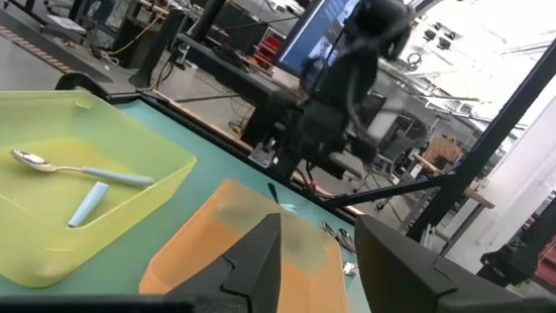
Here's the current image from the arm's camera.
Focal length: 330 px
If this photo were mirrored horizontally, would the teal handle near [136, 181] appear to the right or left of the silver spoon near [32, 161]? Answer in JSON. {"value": "left"}
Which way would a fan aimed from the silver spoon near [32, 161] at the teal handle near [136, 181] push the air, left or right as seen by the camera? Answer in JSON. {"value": "right"}
